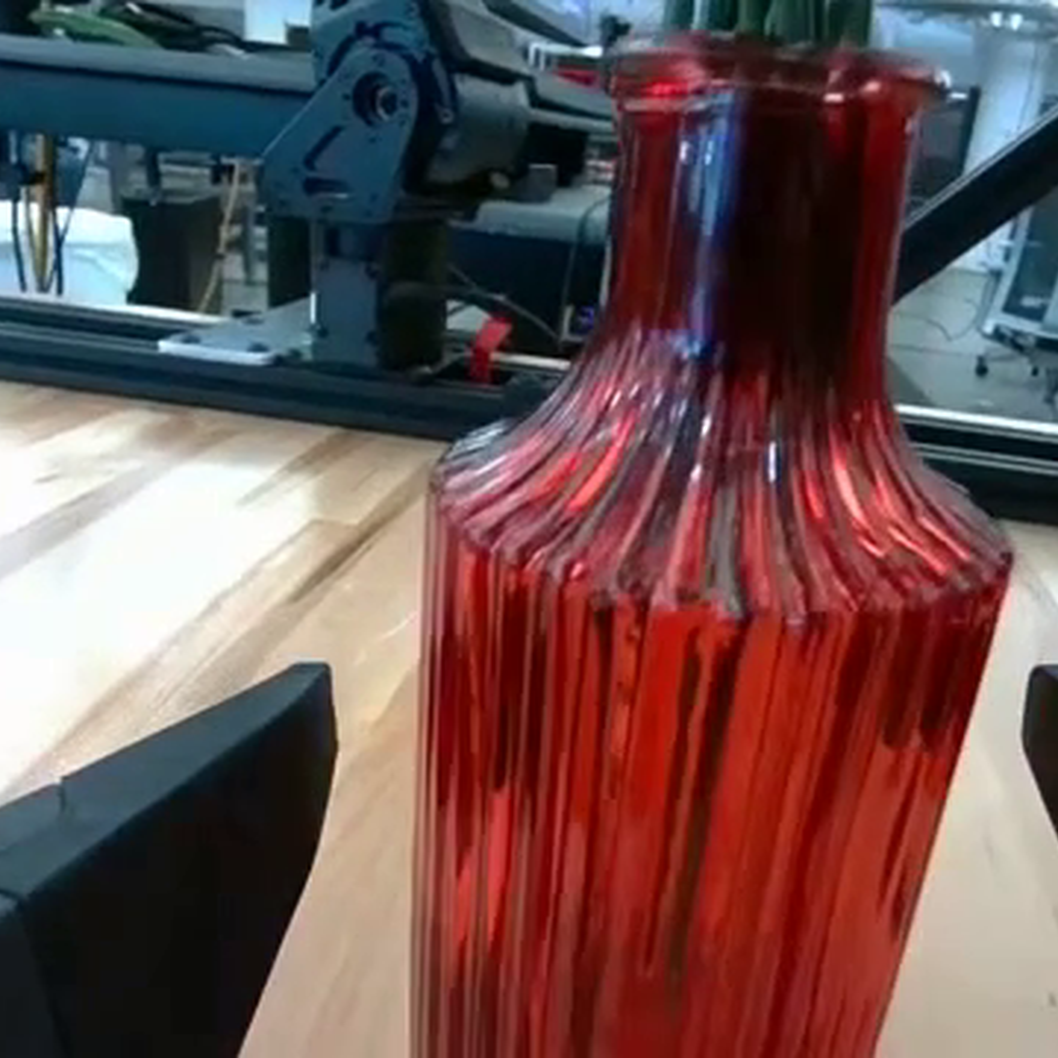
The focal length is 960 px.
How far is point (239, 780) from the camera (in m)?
0.083
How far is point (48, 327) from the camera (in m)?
0.450
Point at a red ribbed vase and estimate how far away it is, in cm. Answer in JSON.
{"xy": [715, 615], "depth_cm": 7.2}
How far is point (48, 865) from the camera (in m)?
0.062
